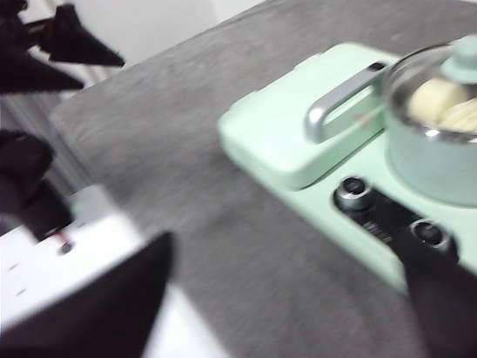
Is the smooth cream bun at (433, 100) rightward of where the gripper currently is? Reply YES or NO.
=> YES
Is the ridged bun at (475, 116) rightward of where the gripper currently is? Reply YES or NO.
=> YES
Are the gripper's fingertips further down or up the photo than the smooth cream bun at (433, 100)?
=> down
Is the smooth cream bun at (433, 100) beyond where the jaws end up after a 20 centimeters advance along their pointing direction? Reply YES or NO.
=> YES
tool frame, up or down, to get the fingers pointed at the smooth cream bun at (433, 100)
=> down
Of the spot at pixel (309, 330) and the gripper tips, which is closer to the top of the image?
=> the gripper tips
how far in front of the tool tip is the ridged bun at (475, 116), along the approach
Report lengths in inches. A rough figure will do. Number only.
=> 10
